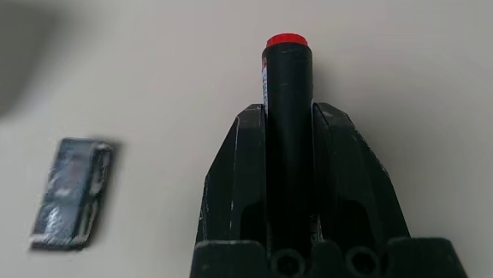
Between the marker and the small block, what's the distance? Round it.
About 9 centimeters, straight-line.

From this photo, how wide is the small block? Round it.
2 centimeters or so.

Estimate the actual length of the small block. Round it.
It measures roughly 4 centimeters.

